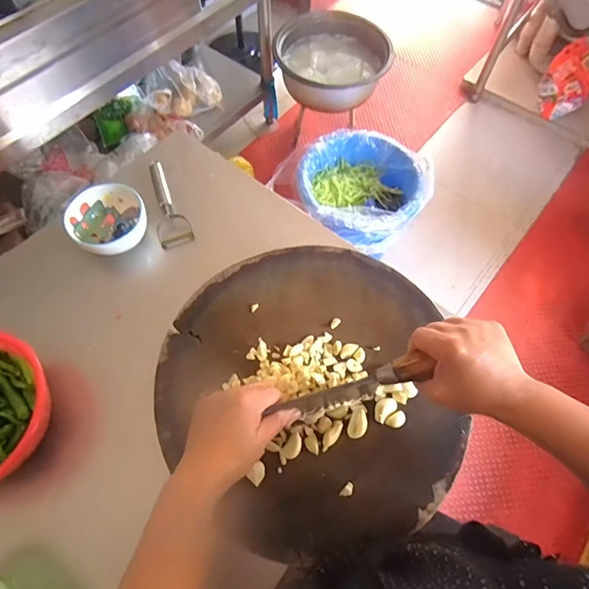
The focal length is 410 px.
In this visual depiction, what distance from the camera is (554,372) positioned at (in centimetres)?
148.7

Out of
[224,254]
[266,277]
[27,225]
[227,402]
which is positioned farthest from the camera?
[27,225]

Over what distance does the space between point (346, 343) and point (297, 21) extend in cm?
143.5

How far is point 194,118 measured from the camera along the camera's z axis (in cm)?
163.5

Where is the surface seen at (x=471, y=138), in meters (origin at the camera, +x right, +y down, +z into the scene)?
(0.855, -0.751, 1.969)

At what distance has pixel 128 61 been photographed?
166.9 centimetres

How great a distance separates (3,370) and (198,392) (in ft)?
0.777

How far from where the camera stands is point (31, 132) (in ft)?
5.144

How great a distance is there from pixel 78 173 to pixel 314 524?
52.90 inches

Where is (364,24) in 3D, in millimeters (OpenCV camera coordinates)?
(254, -972, 1465)

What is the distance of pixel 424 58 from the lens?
7.136 ft

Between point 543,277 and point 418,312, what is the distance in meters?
1.302

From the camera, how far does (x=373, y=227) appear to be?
1187mm

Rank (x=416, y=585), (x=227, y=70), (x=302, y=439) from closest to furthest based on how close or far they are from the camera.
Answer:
(x=416, y=585), (x=302, y=439), (x=227, y=70)

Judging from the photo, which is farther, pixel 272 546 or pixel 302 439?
pixel 302 439

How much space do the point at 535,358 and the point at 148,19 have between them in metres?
1.981

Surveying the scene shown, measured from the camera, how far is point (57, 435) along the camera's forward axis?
0.539 m

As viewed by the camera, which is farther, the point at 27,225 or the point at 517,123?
the point at 517,123

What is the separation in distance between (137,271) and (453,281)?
50.22 inches

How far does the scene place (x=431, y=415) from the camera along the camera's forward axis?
49.9 centimetres

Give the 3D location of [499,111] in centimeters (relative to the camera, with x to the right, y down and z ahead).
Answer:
(95.6, -85.6, 190.8)

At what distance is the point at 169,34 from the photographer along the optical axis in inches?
66.69

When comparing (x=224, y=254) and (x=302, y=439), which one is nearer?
(x=302, y=439)
